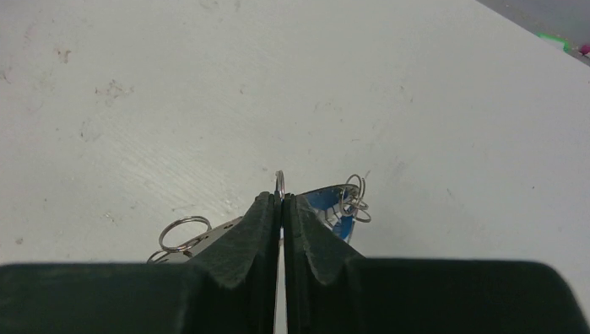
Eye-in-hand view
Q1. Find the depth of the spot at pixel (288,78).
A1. I'd say 38.7 cm.

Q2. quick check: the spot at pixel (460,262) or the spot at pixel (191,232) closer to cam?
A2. Should be the spot at pixel (460,262).

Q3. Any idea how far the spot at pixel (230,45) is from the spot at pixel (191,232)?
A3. They're about 20.1 cm apart.

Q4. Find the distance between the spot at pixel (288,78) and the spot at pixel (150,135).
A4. Around 15.1 cm.

